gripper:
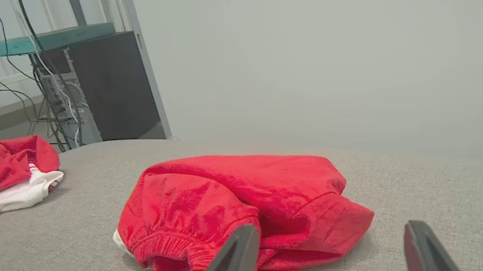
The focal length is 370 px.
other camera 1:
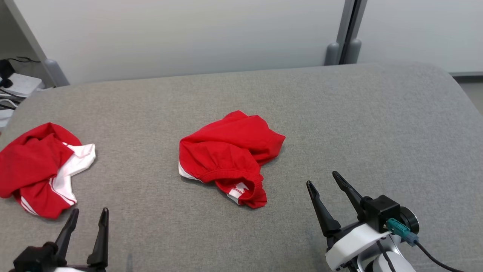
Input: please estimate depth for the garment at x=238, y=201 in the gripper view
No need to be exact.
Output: ~251mm
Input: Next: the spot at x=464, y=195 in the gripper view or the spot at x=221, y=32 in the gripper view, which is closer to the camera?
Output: the spot at x=464, y=195 in the gripper view
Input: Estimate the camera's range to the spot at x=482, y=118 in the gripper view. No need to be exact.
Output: ~615mm
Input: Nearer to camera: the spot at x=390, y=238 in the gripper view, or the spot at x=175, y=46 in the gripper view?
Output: the spot at x=390, y=238 in the gripper view
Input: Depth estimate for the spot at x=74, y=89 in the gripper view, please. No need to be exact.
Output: ~1575mm
